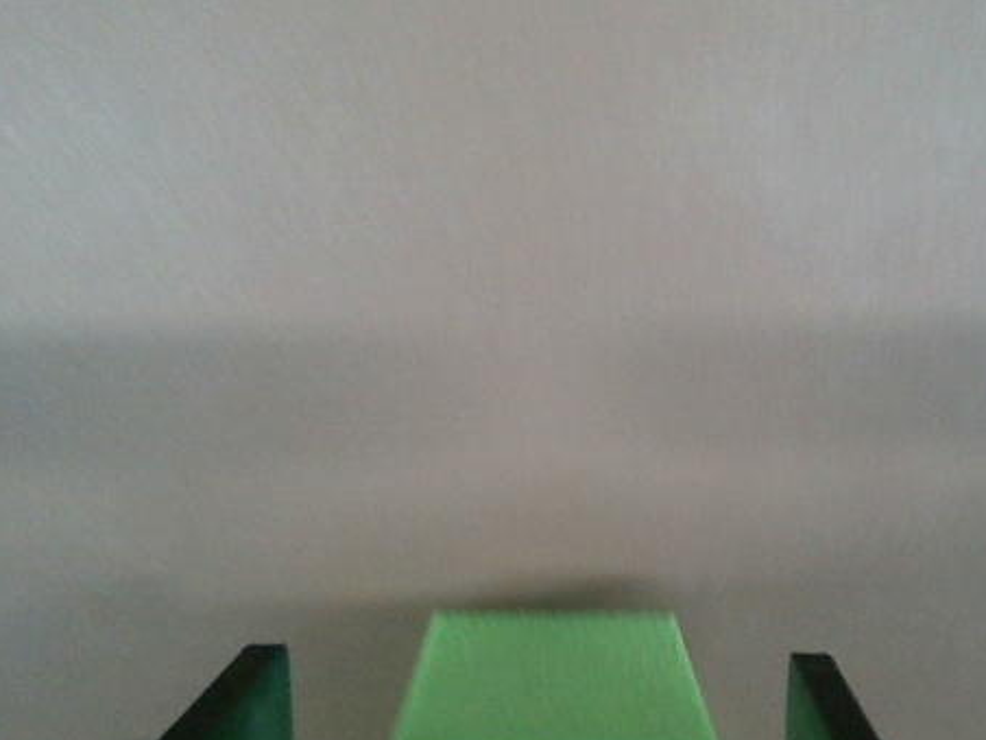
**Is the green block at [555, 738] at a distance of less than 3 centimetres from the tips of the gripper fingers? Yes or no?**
Yes

